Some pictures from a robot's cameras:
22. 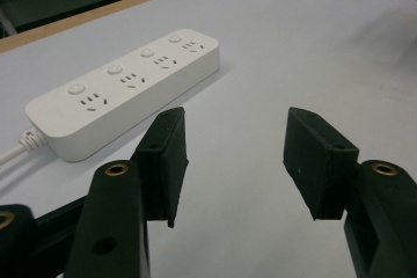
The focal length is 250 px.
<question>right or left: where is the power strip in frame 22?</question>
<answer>left</answer>
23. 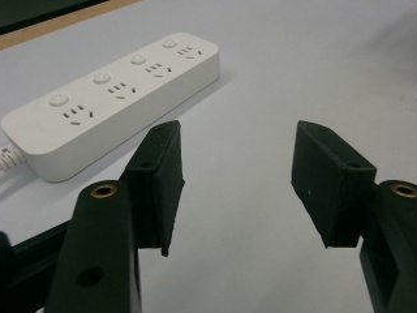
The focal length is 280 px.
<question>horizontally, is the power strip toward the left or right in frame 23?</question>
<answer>left</answer>
